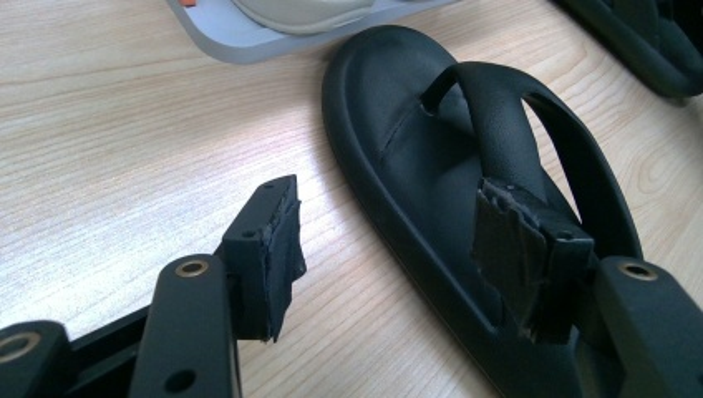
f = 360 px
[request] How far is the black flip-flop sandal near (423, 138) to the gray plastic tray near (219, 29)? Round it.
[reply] Just about 12 cm.
